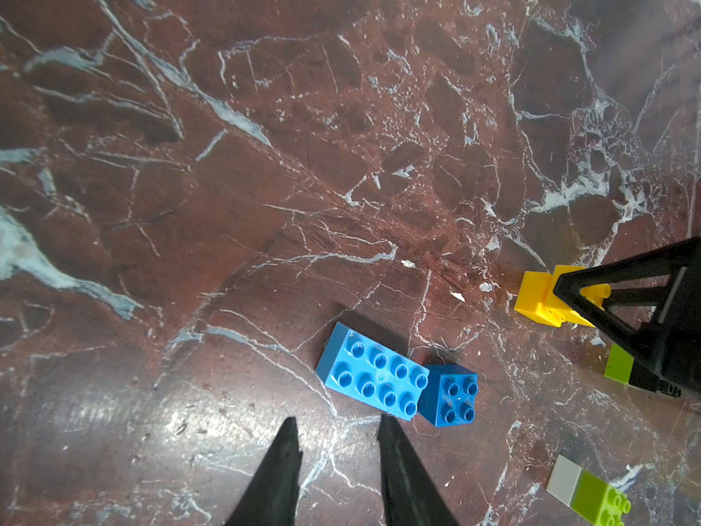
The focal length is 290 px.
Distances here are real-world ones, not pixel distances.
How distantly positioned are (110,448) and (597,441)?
403 millimetres

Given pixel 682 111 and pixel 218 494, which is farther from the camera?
pixel 682 111

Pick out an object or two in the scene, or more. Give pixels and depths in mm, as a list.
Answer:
- long blue brick [374, 378]: 171 mm
- table [191, 182]: 145 mm

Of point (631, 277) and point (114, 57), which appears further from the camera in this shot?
point (631, 277)

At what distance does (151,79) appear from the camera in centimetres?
13.6

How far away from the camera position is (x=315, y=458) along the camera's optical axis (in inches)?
7.02

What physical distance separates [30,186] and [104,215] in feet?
0.091

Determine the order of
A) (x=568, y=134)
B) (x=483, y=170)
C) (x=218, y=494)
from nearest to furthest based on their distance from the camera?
(x=218, y=494), (x=483, y=170), (x=568, y=134)

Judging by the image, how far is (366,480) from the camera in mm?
194

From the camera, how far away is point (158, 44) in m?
0.137

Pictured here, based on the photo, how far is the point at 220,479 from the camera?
156mm

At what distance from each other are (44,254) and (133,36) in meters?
0.102

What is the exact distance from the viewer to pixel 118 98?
0.131 meters

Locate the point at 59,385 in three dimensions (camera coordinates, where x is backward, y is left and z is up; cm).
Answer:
(-12.6, 13.1, -5.2)

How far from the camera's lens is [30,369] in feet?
0.399

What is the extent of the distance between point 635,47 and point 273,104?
37.1 centimetres

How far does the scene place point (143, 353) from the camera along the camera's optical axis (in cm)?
13.9

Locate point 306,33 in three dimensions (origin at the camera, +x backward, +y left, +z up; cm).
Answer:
(-16.6, 2.6, 12.3)
